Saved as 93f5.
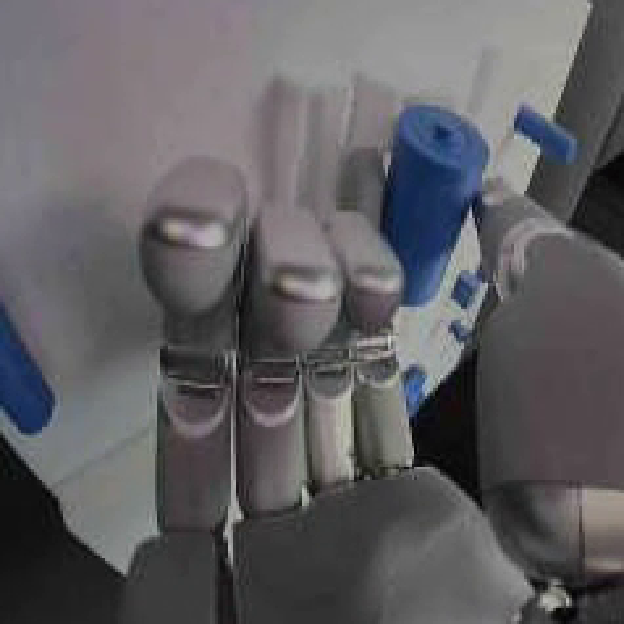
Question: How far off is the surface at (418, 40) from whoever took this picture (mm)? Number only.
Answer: 115

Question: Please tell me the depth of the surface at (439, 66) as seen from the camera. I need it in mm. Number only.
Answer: 128

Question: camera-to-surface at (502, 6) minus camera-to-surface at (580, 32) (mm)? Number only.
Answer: -59

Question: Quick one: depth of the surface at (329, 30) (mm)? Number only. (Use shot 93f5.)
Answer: 95

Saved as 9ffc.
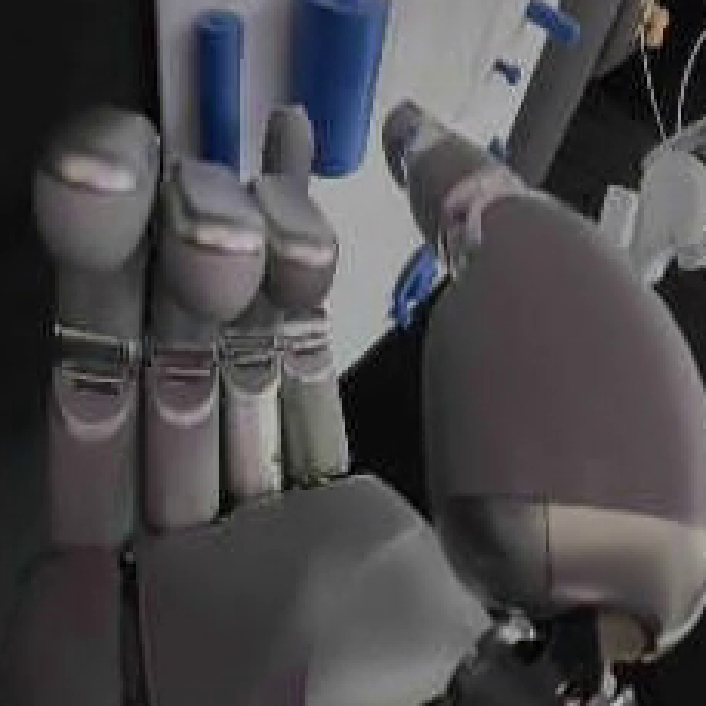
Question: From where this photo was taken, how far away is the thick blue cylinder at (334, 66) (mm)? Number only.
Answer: 125

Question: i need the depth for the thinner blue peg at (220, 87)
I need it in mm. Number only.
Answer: 106

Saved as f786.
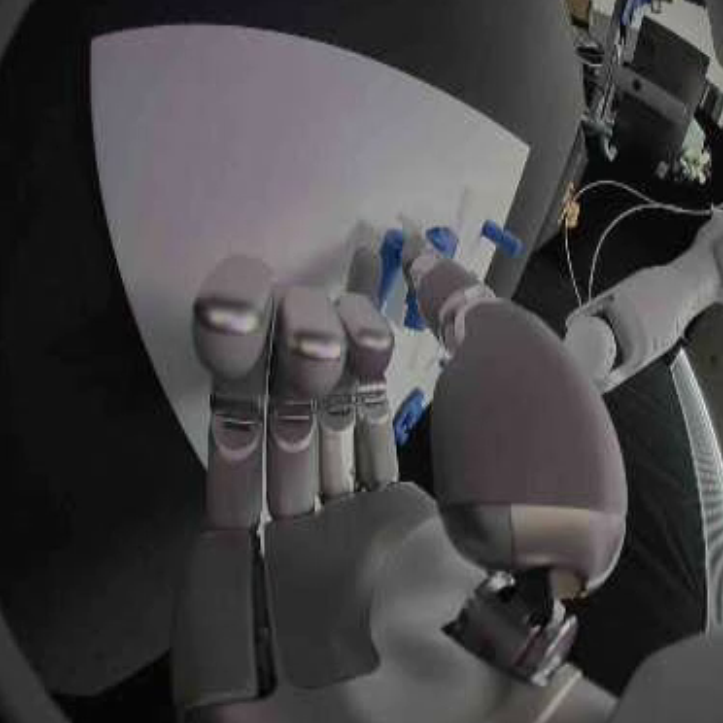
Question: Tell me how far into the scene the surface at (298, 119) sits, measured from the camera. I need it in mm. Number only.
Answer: 81

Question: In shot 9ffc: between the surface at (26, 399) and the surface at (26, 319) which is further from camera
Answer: surface at (26, 399)

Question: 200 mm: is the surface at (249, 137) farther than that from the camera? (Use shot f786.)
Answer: no

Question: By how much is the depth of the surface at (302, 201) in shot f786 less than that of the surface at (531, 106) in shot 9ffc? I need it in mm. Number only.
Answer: 317

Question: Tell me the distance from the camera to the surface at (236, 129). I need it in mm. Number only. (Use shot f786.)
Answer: 69

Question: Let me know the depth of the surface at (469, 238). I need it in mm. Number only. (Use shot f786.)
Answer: 233

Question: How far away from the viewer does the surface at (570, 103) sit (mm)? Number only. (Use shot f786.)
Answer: 263

